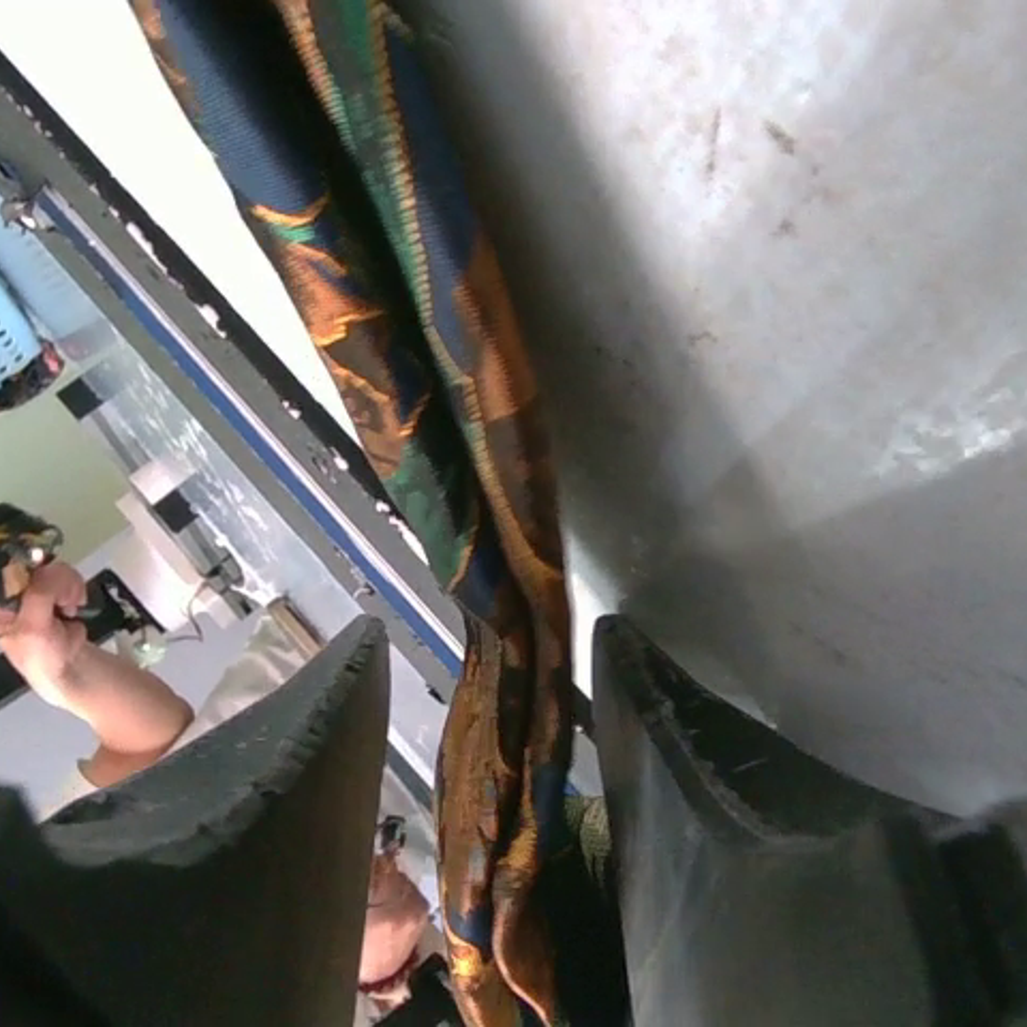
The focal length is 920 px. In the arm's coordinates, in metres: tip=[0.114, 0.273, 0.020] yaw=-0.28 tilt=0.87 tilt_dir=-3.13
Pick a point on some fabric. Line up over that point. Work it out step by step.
Fabric: pixel (294, 73)
Going straight down, the gripper lands at: (550, 572)
Gap right in the image ≈ -0.027 m
Gap up in the image ≈ 0.086 m
Image right, in the arm's axes = (cos(yaw), sin(yaw)) = (cos(-0.28), sin(-0.28)) = (0.961, -0.276)
Image up, in the arm's axes = (-sin(yaw), cos(yaw)) = (0.276, 0.961)
Move = gap right * image right + gap up * image up = -0.027 * (0.961, -0.276) + 0.086 * (0.276, 0.961) = (-0.002, 0.090) m
Goal = tip + move = (0.114, 0.273) + (-0.002, 0.090) = (0.112, 0.363) m
Length of the move = sqrt((-0.002)^2 + 0.090^2) = 0.090 m
Lined up before the move (within 0.02 m)? 0.090 >= 0.02, so no
